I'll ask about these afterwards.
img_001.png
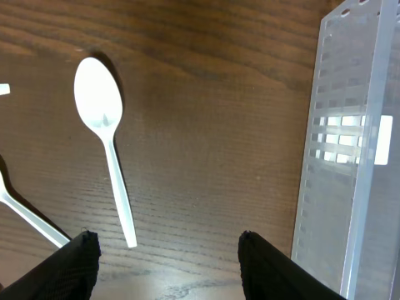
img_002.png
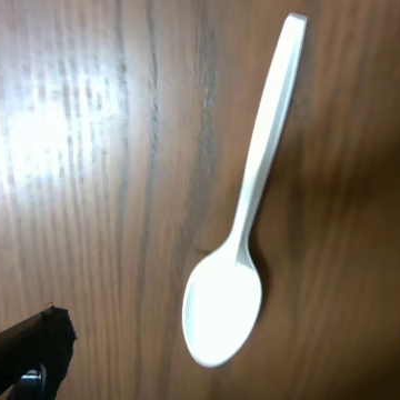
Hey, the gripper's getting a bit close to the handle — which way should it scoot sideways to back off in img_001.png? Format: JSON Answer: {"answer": "right"}
